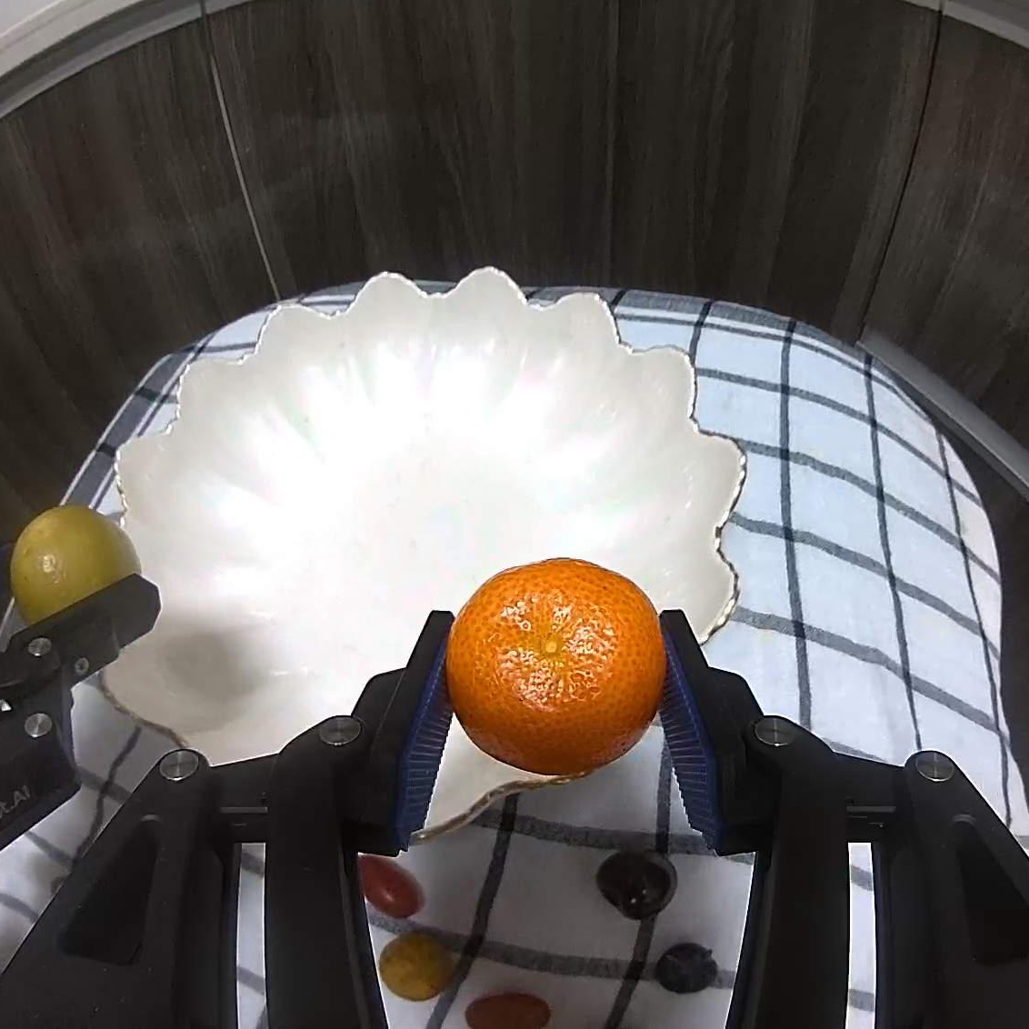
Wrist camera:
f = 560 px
To be horizontally centred in the photo, the bowl near column 332, row 489 would need to move right.
The orange near column 554, row 653 is the target; the vertical direction the bowl near column 332, row 489 needs to travel in the image is down.
From the camera's view, relative to the blue-checked cloth near column 863, row 628, the orange near column 554, row 653 is on the left.
versus the orange near column 554, row 653, the blue-checked cloth near column 863, row 628 in camera depth: farther
